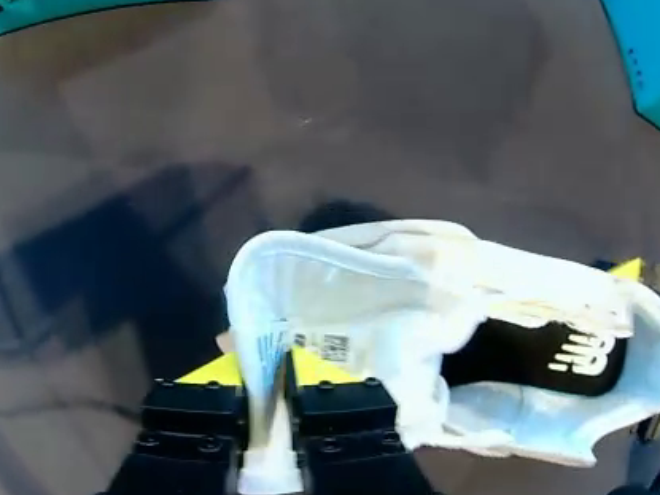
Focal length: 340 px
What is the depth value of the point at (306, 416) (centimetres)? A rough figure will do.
8 centimetres
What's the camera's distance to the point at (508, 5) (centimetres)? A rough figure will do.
21 centimetres
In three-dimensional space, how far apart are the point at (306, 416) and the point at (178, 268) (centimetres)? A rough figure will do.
15 centimetres
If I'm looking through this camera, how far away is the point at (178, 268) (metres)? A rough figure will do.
0.19 metres
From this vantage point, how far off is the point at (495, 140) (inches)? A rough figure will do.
8 inches
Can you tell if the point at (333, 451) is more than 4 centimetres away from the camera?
yes
